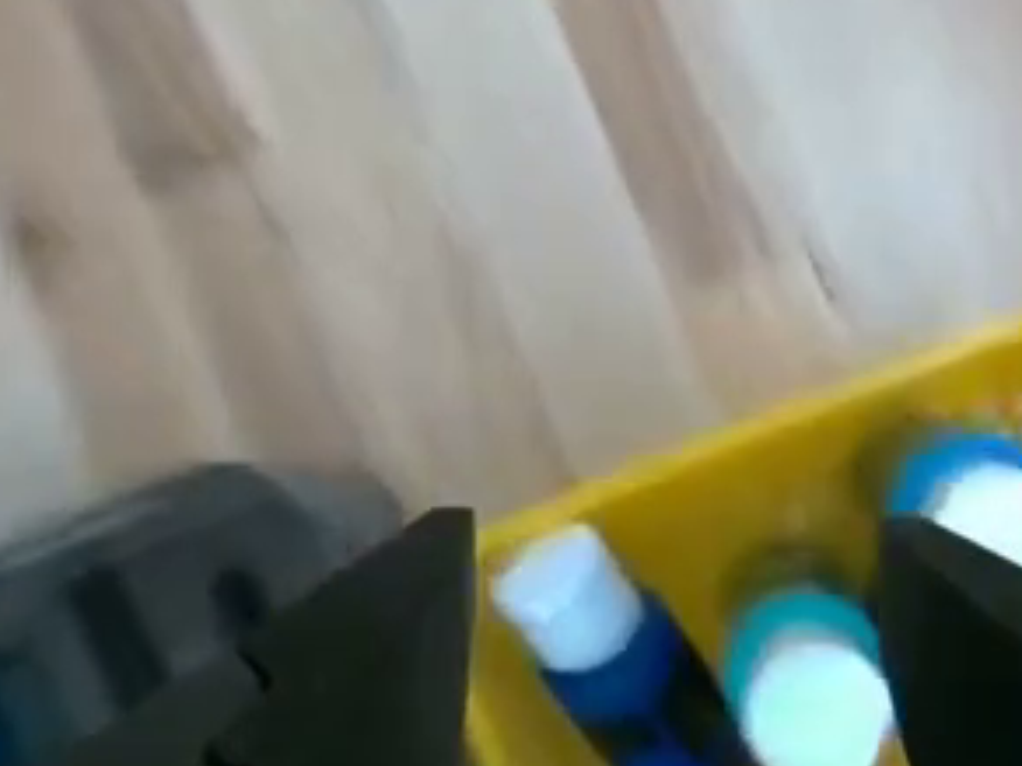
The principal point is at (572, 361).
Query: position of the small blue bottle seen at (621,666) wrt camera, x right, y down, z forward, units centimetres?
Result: (1.1, 6.7, 25.1)
